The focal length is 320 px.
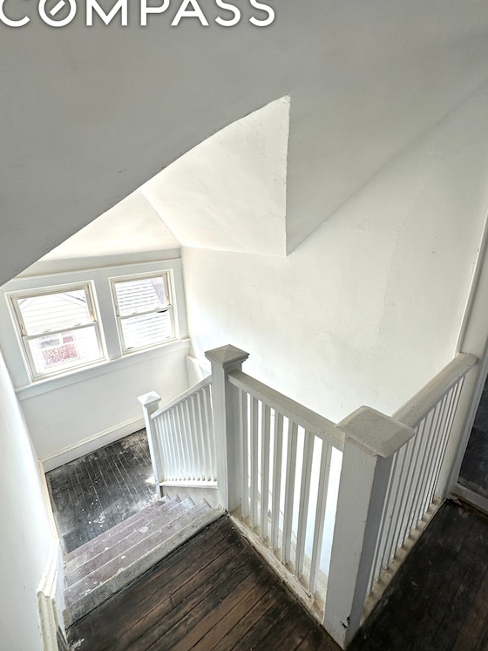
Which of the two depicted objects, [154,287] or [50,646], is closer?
[50,646]

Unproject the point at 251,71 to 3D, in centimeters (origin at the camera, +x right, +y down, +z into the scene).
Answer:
(2, -88, 111)

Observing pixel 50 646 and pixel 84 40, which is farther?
pixel 50 646

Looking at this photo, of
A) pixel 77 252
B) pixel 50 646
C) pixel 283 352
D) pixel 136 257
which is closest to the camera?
pixel 50 646

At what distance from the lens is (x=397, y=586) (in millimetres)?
1500

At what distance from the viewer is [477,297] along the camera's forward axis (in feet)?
5.36

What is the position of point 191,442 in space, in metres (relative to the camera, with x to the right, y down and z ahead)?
(-0.40, 0.87, 2.39)

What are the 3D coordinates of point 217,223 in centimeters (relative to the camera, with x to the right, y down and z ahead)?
(-23, -85, 268)

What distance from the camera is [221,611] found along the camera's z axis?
1.41 m

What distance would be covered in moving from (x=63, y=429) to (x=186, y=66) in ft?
14.4

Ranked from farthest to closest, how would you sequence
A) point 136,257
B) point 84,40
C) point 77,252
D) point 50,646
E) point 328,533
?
point 136,257 → point 77,252 → point 328,533 → point 50,646 → point 84,40

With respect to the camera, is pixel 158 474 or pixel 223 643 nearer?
pixel 223 643

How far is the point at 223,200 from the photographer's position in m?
2.24

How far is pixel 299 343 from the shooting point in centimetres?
281

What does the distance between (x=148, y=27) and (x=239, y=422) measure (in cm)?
157

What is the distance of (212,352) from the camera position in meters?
1.61

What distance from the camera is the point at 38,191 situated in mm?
959

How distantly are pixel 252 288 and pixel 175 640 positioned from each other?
8.34 ft

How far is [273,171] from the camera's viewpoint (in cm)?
167

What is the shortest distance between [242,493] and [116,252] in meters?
3.23

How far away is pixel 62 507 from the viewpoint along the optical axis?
373cm

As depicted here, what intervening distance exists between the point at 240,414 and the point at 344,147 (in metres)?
1.46

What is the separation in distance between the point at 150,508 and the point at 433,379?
301cm
